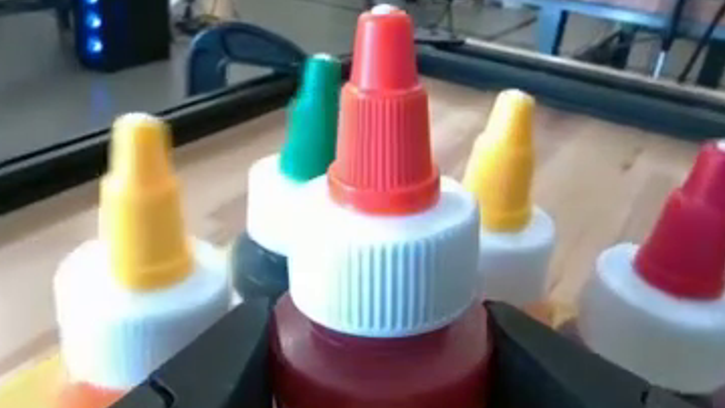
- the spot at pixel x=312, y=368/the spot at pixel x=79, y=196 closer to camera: the spot at pixel x=312, y=368
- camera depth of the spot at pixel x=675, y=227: 0.11 m
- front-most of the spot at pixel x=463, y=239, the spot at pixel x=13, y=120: the spot at pixel x=463, y=239
